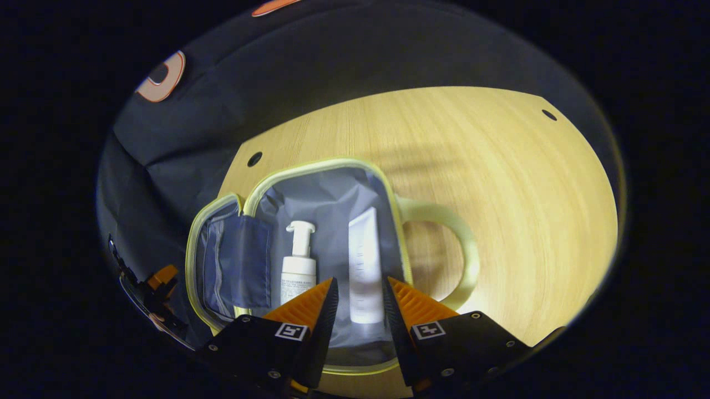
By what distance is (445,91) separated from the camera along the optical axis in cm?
32.0

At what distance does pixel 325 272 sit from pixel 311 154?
25.4 centimetres

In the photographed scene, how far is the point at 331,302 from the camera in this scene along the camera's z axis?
0.112 meters

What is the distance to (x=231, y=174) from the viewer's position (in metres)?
0.408

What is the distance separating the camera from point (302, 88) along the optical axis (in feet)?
1.029

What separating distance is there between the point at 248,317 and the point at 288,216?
0.709ft

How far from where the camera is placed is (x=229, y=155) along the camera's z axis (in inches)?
18.24

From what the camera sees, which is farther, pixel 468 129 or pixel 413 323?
pixel 468 129

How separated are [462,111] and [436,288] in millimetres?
383

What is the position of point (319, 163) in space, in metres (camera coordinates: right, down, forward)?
(-0.047, -0.059, 0.213)

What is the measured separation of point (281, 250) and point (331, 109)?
389mm

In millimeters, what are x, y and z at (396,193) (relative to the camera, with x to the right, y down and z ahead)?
(58, -18, 249)

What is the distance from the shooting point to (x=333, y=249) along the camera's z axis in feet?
0.739

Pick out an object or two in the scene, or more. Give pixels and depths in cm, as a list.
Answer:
- table (499, 194): 20.0 cm

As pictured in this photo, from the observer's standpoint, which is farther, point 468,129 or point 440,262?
point 468,129

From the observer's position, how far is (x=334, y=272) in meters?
0.211

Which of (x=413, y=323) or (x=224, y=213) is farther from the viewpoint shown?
(x=224, y=213)

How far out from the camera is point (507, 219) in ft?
0.594
